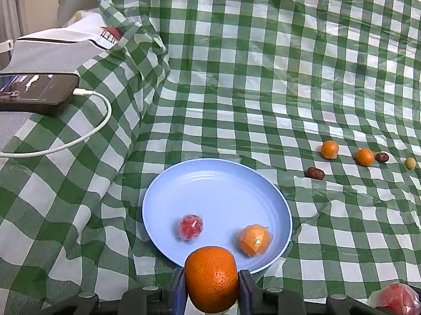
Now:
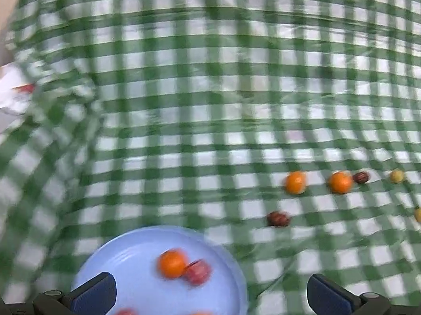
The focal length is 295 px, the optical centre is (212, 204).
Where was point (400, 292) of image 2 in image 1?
[409, 247]
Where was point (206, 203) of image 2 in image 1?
[255, 152]
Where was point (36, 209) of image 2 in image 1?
[119, 126]
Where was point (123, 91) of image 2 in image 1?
[189, 53]
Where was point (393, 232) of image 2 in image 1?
[405, 203]
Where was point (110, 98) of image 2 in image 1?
[176, 56]
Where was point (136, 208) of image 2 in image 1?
[196, 146]
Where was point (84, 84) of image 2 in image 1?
[159, 39]
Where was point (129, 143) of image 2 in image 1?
[189, 96]
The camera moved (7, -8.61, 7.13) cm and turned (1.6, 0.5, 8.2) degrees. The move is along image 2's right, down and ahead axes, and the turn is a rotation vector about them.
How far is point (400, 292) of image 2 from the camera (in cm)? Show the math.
Same point in image 1: (409, 247)
Lens distortion: too large to triangulate
Estimated depth ≈ 33.4 cm
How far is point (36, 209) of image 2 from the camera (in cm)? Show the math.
Same point in image 1: (119, 126)
Lens distortion: too large to triangulate
Estimated depth ≈ 32.1 cm
